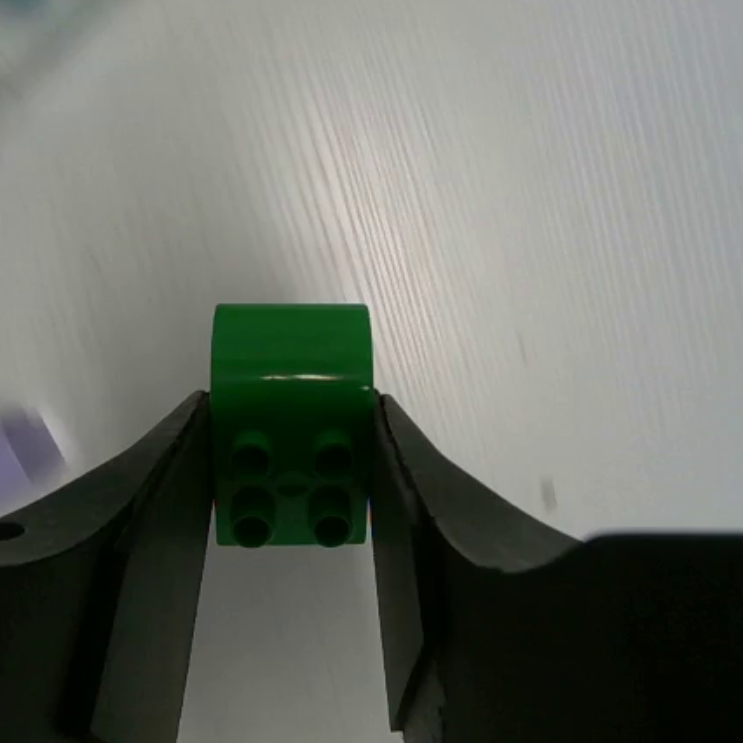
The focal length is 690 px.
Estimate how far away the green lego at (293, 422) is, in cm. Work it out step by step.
Real size ≈ 4.9 cm
Endpoints: (293, 306), (293, 543)
Size in pixels = 543 − 306 = 237 px
Depth = focal length × real size ÷ size in pixels = 690 × 4.9 ÷ 237 = 14.3 cm
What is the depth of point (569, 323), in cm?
24.7
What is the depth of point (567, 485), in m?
0.250
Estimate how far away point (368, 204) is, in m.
0.243
